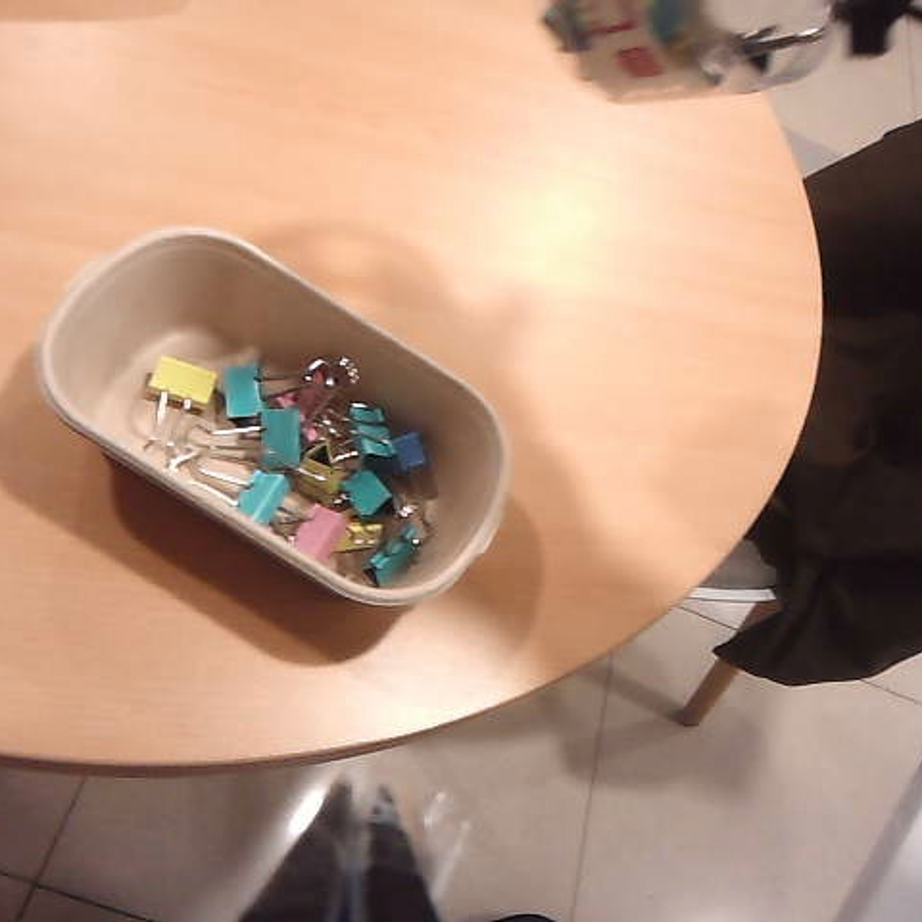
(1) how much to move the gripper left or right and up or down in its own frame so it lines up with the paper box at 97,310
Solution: Left: 5.1 inches; down: 1.4 inches.
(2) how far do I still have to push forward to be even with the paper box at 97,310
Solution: Roughly 10.6 inches.
